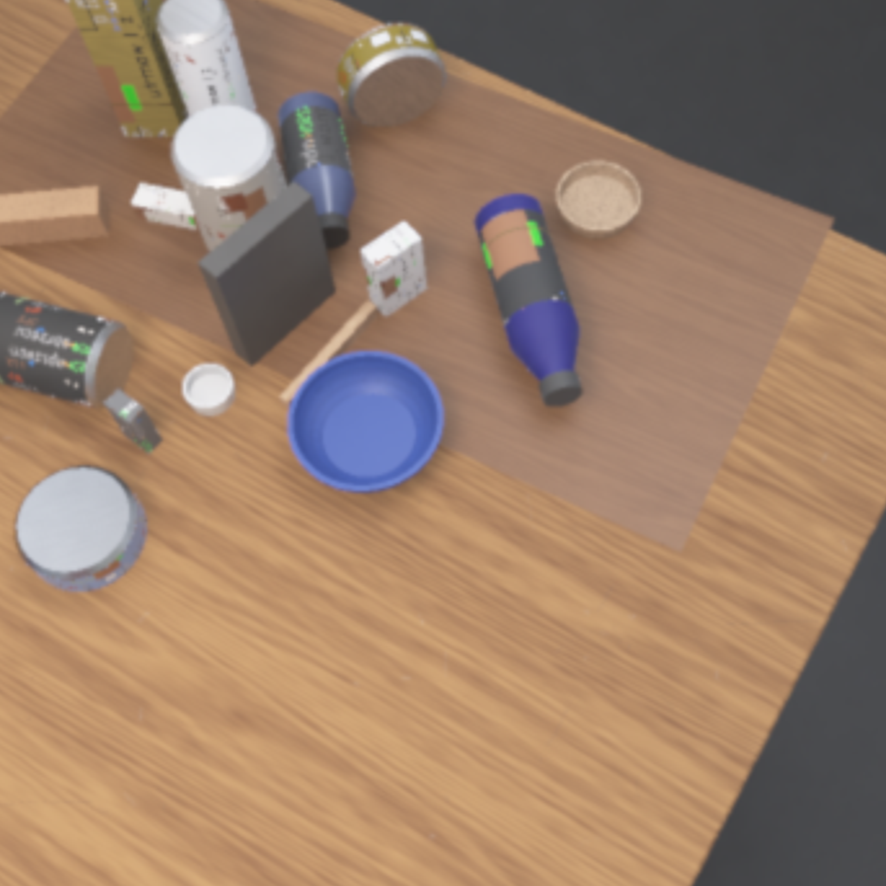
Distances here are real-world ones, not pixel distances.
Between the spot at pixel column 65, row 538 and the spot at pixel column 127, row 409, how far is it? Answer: 98 mm
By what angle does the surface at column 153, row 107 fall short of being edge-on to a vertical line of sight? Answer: 0 deg
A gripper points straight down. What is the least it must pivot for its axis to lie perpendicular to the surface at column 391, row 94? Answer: 90 deg
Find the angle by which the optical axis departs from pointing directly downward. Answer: 26 deg
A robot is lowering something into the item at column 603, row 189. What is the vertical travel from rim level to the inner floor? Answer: 13 mm
